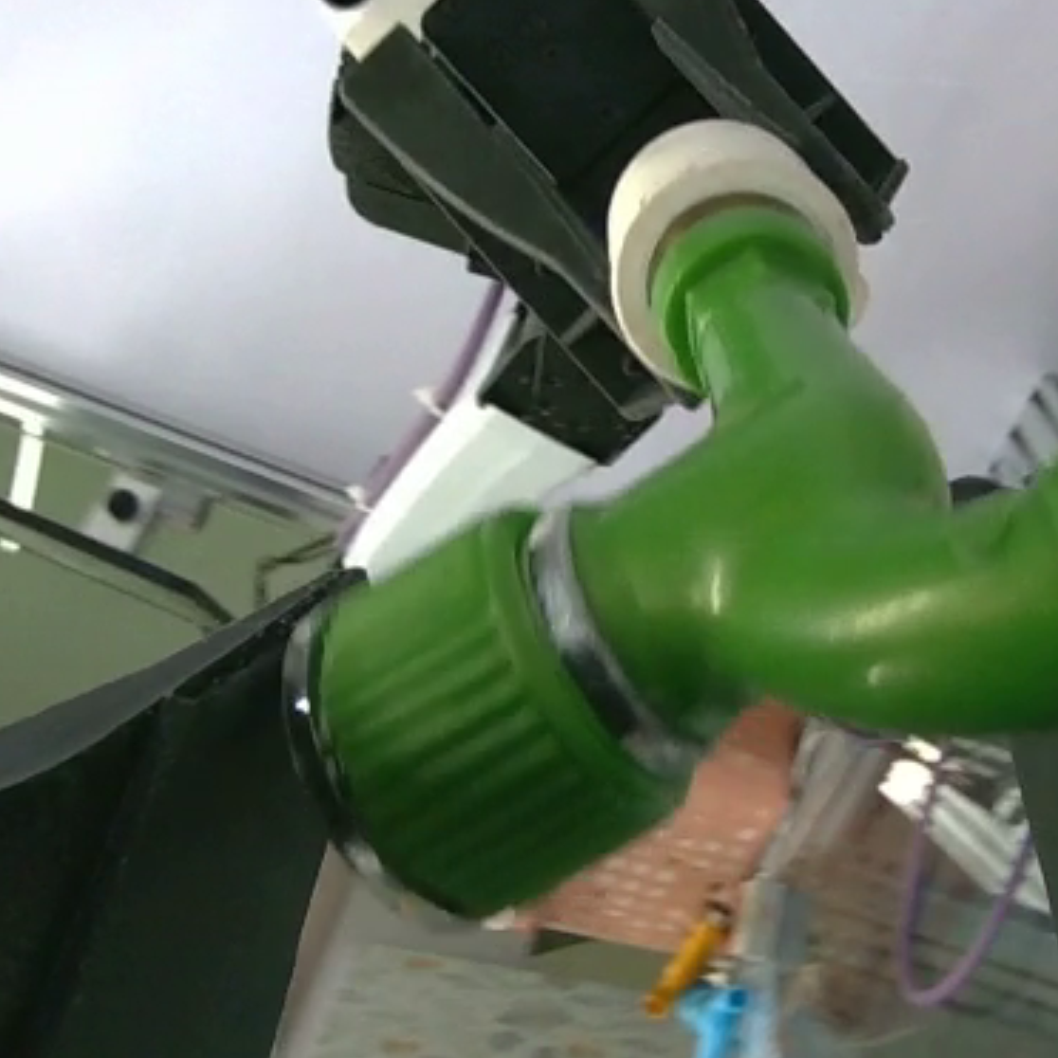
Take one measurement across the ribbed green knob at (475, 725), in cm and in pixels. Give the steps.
Actual size ≈ 3.3 cm
Edges: (390, 578), (564, 878)
Apparent size = √((564 − 390)² + (878 − 578)²) = 347 px
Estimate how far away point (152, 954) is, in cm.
9.0
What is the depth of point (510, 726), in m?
0.093
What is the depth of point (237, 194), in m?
0.741
